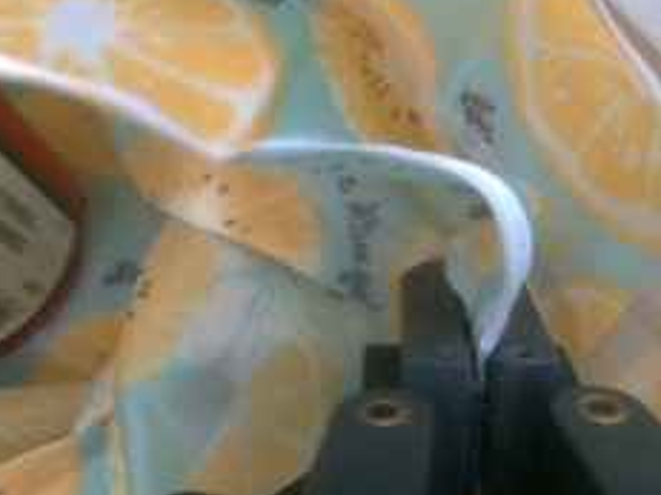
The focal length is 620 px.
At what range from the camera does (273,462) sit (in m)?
0.099

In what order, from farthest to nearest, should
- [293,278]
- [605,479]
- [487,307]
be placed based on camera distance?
[293,278] → [487,307] → [605,479]

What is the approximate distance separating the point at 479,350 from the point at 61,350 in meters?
0.113

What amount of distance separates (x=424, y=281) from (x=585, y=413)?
3.7 cm

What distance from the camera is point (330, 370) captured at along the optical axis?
105 mm

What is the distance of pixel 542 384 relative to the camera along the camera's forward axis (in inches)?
2.91

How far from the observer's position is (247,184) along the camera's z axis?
0.439 feet

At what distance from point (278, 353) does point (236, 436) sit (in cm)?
1.7

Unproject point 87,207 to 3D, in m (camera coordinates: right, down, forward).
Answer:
(-0.061, -0.010, 0.165)

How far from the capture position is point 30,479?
0.104 meters

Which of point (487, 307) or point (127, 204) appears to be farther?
point (127, 204)

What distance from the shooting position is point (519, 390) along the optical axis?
0.074 meters

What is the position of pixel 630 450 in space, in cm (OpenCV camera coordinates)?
(3.0, 2.1, 5.9)

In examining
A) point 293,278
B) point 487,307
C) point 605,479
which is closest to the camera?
point 605,479

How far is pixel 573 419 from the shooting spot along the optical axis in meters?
0.065

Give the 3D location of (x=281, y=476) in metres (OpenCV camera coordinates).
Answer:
(-0.007, 0.036, 0.098)

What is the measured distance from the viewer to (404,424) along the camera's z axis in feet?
0.215

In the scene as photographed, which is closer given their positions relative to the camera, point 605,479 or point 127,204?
point 605,479

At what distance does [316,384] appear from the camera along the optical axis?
0.104 metres

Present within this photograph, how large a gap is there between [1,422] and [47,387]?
0.037ft

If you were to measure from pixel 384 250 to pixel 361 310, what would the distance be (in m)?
0.014
